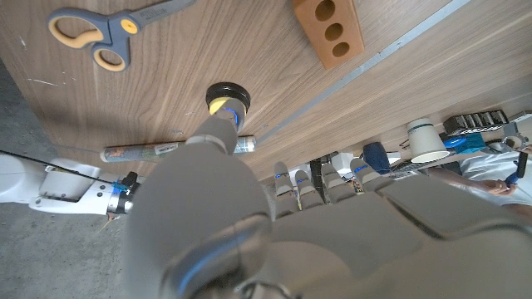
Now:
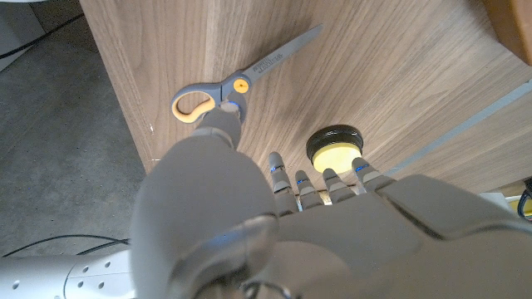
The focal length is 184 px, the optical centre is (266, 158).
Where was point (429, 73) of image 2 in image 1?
[286, 57]
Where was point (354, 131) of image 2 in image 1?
[243, 91]
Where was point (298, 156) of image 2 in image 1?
[200, 103]
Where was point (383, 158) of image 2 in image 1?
[269, 116]
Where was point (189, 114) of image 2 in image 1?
[73, 38]
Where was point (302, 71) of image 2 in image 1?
[191, 29]
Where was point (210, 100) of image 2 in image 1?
[97, 30]
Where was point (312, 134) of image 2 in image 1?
[209, 85]
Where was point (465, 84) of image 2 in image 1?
[309, 71]
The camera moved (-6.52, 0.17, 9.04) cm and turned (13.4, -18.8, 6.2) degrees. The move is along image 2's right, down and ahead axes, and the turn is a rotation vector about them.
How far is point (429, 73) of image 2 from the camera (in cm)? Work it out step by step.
Same point in image 1: (286, 57)
Lens distortion: small, but non-square pixels can throw off triangulation
Estimated depth ≈ 20.5 cm
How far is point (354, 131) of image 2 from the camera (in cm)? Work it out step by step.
Same point in image 1: (243, 91)
Lens distortion: small
Without the rotation = (243, 91) rotated by (-13.4, 18.8, -6.2) degrees = (299, 136)
Shift in x = 299 - 354 = -55 px
Pixels from centre = 299 - 266 = 33 px
Depth = (focal length · move right - pixels from centre · move ahead) / shift = (184 · (-6.52) - 33 · 9.04) / (-55) = (-1199.68 - 298.32) / (-55) = -1498 / (-55) = 27.2 cm
